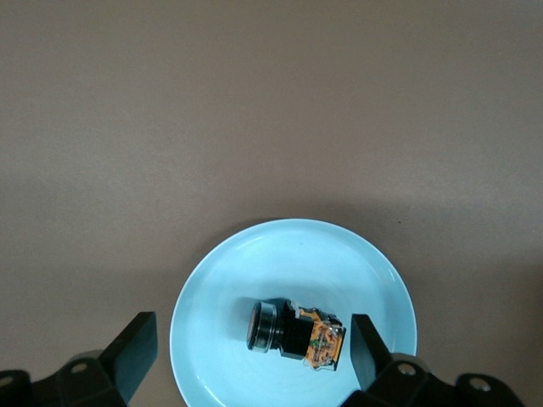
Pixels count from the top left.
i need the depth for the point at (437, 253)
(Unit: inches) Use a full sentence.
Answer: The scene depth at the point at (437, 253) is 10.6in.
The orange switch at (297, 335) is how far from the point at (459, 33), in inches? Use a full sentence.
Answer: From the point at (459, 33) to the orange switch at (297, 335) it is 10.6in.
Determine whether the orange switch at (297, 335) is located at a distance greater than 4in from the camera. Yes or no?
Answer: yes
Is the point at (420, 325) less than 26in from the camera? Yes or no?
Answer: yes
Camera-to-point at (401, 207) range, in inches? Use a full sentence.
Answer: The point at (401, 207) appears at a camera distance of 10.5in.
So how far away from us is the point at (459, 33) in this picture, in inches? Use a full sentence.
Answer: The distance from the camera to the point at (459, 33) is 10.4in.
